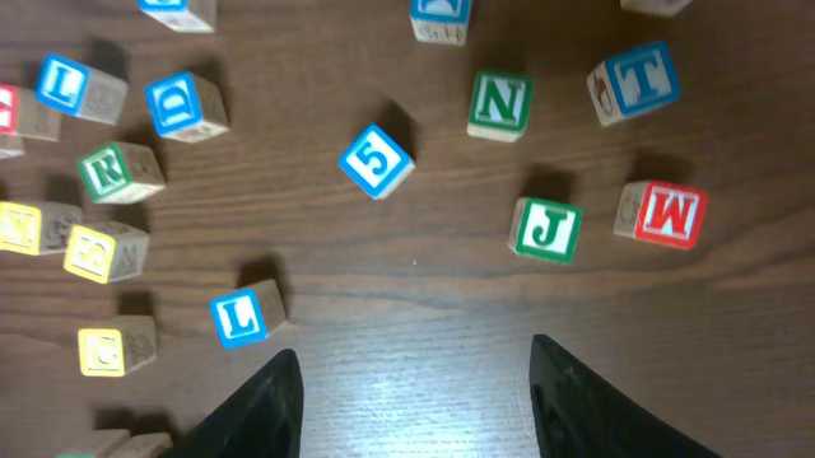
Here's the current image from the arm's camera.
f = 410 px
The along-axis distance from the fingertips to the blue cube at (x=434, y=23) works out to 17 centimetres.
The arm's lateral step to align the jaws with the green-edged cube at (x=502, y=90) is 5 centimetres to the right.
Depth aside, aligning with the blue cube at (x=434, y=23) needs a move of 2 centimetres to the right and 8 centimetres up.
Seen from the camera, the blue-framed cube at (x=377, y=164) lies at a depth of 23 centimetres.
The along-axis distance from the fingertips to the green-edged cube at (x=502, y=90) works out to 15 centimetres.
